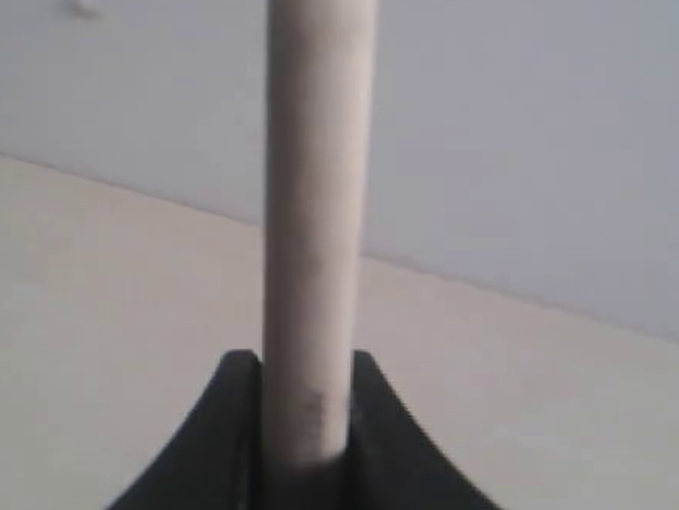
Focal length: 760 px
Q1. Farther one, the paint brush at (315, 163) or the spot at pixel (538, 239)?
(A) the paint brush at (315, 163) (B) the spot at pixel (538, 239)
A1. B

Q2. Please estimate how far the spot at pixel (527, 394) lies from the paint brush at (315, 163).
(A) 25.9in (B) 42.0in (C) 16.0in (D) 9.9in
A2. C

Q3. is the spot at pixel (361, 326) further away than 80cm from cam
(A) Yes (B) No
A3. B

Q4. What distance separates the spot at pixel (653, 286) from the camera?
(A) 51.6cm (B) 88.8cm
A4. A

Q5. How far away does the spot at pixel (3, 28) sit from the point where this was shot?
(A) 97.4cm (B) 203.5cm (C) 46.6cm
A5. C

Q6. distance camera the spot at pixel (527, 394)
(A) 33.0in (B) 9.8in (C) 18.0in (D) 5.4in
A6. C

